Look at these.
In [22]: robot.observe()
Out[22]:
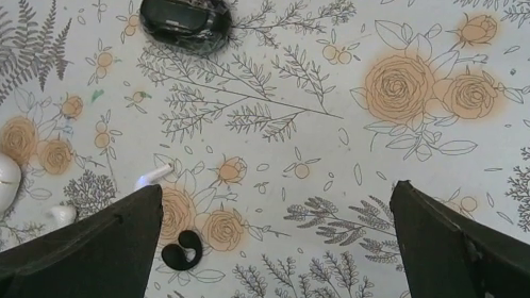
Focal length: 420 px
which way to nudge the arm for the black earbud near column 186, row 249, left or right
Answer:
Left.
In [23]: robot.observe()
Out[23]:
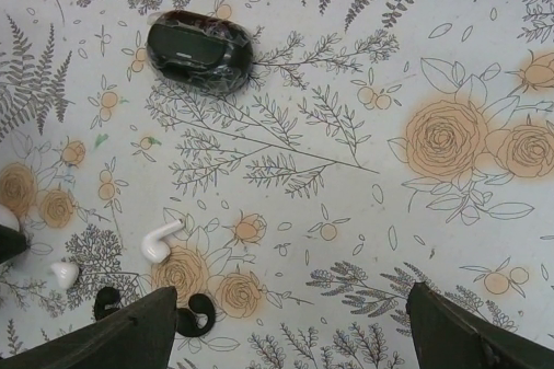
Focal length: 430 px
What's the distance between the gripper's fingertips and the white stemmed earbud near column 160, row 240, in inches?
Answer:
5.5 in.
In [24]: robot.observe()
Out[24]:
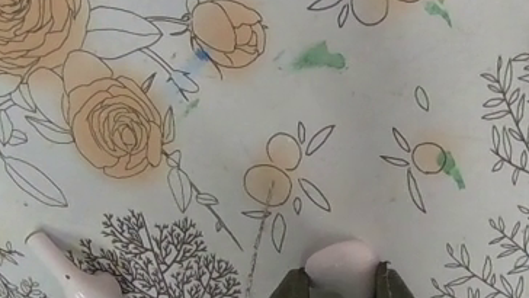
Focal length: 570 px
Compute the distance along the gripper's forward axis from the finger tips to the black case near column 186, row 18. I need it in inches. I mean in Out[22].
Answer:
5.9 in.
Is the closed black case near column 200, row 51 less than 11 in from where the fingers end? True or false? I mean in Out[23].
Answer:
True.
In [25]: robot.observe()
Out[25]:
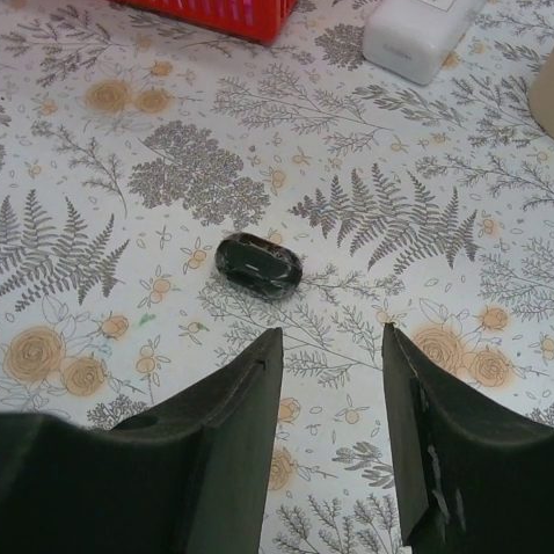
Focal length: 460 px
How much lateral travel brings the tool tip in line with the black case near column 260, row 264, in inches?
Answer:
2.1 in left.
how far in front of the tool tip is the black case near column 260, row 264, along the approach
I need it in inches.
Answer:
5.5 in.
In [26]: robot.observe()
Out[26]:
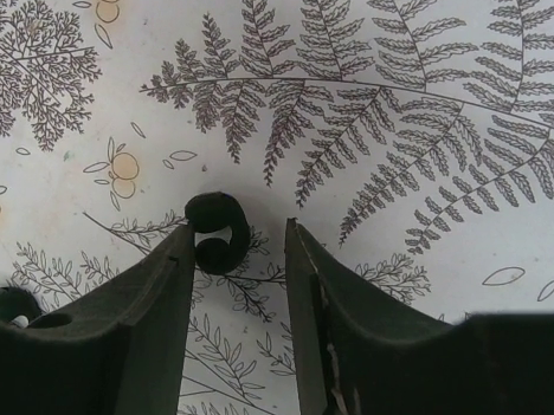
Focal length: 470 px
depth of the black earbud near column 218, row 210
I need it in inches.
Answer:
6.1 in.
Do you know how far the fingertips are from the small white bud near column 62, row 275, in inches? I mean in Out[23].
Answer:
7.7 in.
